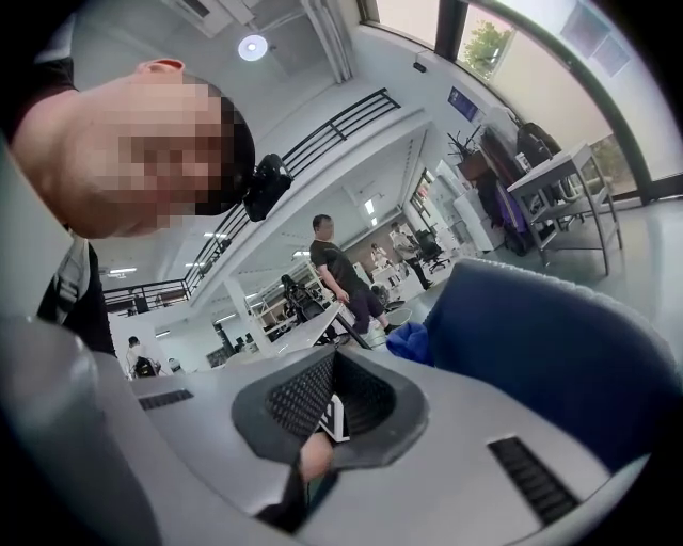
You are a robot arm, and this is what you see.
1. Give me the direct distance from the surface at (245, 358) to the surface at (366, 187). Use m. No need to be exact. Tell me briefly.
4.2 meters or so.
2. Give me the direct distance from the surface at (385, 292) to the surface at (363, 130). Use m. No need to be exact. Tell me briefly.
3.4 meters or so.
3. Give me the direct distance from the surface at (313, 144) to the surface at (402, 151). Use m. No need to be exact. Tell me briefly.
2.0 meters or so.
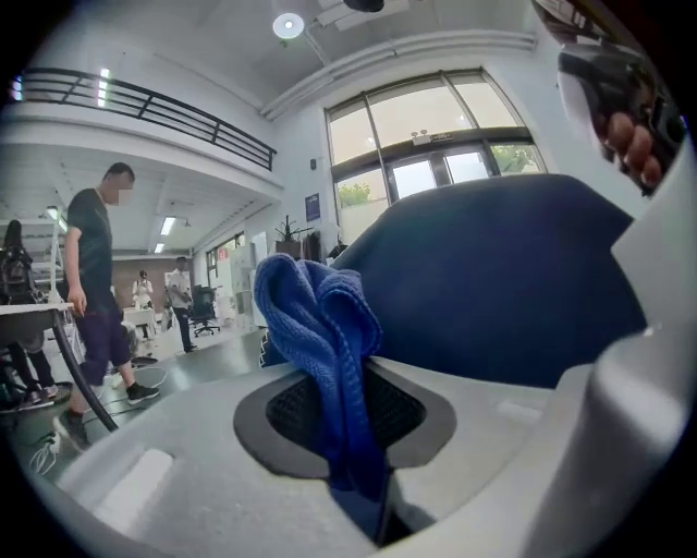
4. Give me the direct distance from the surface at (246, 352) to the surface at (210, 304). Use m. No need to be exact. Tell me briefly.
2.8 meters or so.
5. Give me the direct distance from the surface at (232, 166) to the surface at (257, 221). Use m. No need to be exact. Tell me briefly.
1.4 meters or so.
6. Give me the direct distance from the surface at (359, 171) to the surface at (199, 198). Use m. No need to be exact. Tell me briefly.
3.2 meters or so.
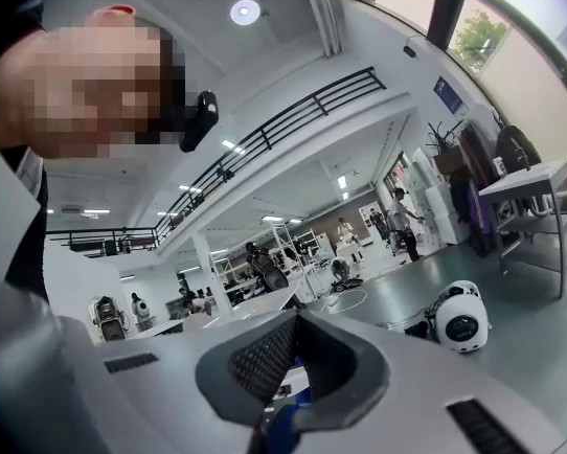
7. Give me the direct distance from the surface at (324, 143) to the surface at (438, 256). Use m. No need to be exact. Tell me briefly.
2.6 meters or so.
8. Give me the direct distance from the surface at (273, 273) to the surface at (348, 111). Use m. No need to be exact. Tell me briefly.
2.9 meters or so.
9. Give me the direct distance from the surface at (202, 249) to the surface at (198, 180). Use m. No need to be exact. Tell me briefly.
1.8 meters or so.
